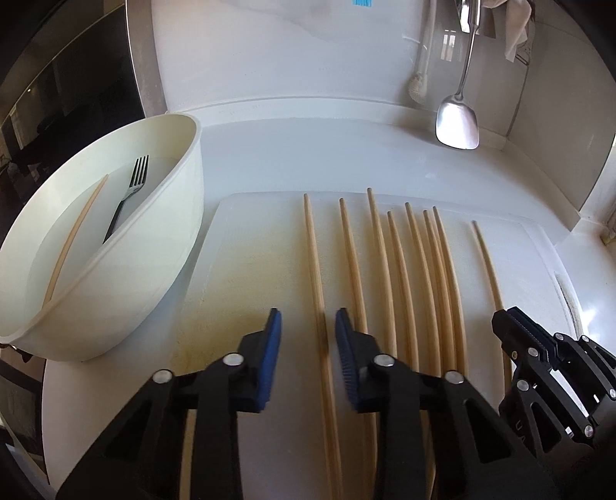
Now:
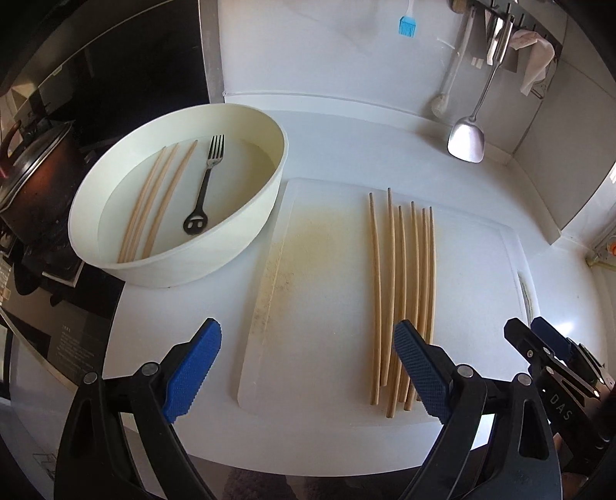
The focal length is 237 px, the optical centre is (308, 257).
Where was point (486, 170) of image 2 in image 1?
[483, 157]
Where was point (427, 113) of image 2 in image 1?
[405, 99]
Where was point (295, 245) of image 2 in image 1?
[221, 300]
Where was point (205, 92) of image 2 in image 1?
[141, 113]
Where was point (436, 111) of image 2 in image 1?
[414, 95]
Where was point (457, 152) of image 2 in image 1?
[448, 139]
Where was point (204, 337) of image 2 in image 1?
on the gripper
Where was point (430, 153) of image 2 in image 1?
[416, 146]
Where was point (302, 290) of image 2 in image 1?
hidden
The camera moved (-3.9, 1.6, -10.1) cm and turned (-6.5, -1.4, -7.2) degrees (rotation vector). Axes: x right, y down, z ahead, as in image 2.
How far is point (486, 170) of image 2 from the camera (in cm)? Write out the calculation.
Same point in image 1: (483, 157)
Lens distortion: too large to triangulate
Depth by eye: about 39.8 cm
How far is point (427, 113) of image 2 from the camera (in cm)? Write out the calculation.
Same point in image 1: (405, 99)
Lens distortion: too large to triangulate
Depth by eye: about 40.1 cm
